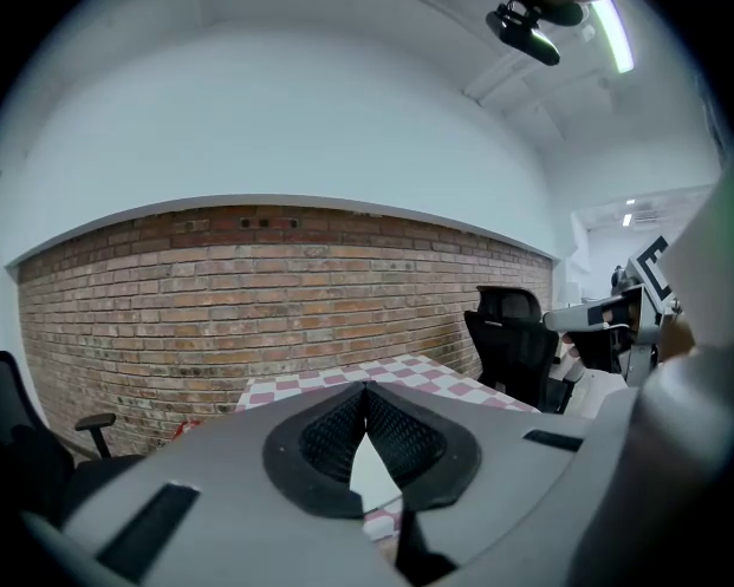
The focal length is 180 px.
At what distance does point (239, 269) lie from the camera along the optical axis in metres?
0.59

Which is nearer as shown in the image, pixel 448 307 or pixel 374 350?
pixel 374 350

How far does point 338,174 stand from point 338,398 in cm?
71.8

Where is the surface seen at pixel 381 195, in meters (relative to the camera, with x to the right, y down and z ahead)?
(0.057, -0.391, 0.658)

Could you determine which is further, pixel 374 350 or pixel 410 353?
pixel 410 353

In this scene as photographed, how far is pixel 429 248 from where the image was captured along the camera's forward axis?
919 mm

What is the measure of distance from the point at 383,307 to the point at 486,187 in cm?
105.3

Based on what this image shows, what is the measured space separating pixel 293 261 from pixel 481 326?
3.001ft

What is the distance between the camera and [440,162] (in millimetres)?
788

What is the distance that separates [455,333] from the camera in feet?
3.30

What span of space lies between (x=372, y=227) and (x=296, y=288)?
437 mm

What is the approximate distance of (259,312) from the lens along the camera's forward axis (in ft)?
2.04

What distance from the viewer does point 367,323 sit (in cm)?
78.9

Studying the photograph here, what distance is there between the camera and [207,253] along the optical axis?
0.54 m

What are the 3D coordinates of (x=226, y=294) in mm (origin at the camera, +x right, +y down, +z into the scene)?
(-533, 5, 574)

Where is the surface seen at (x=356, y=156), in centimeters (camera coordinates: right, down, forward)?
(-4.1, -55.2, 61.4)

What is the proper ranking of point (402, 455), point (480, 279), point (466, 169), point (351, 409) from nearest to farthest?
1. point (402, 455)
2. point (351, 409)
3. point (466, 169)
4. point (480, 279)

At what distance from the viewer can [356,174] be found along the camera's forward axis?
2.023 feet

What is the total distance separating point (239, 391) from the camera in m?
0.58

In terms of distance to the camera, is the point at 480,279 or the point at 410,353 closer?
the point at 410,353

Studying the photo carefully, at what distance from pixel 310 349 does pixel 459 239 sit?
1.03 m

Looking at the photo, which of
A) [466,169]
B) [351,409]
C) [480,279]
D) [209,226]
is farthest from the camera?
[480,279]

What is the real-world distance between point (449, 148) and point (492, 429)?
1.27 meters
